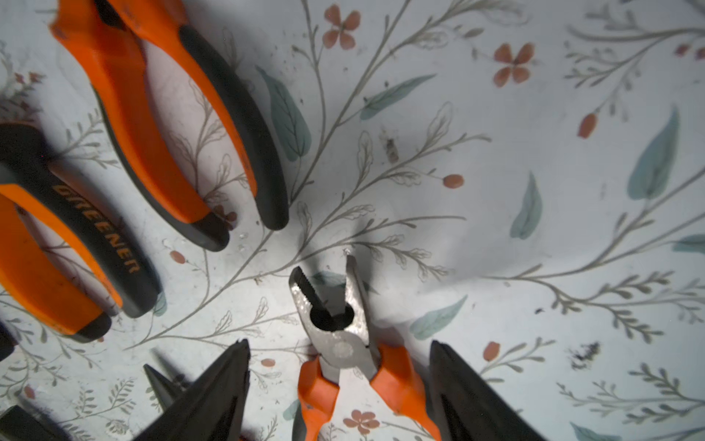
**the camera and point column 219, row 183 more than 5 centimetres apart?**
yes

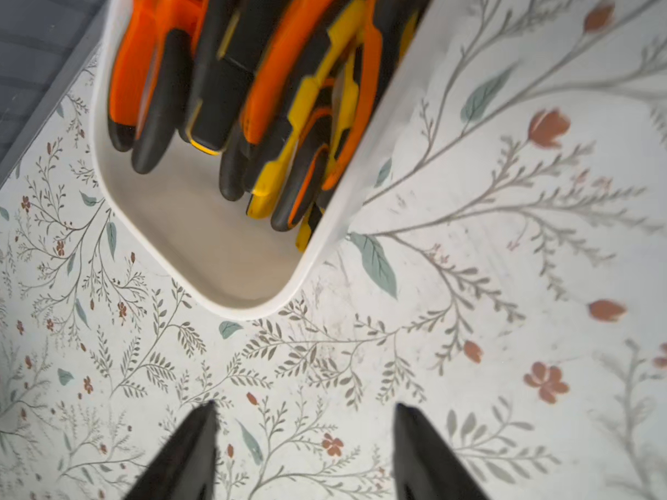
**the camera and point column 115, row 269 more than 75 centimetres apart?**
no

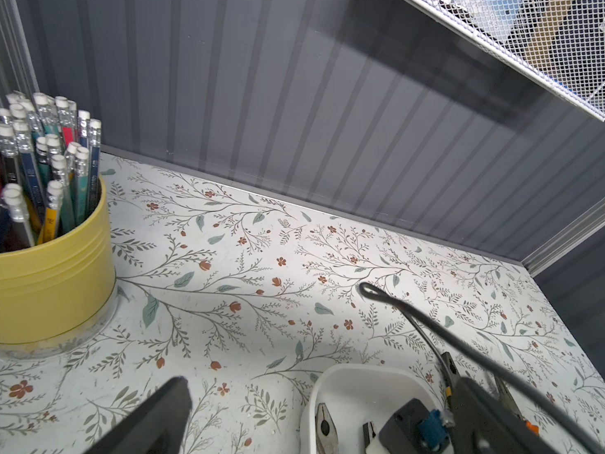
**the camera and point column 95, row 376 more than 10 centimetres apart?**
yes

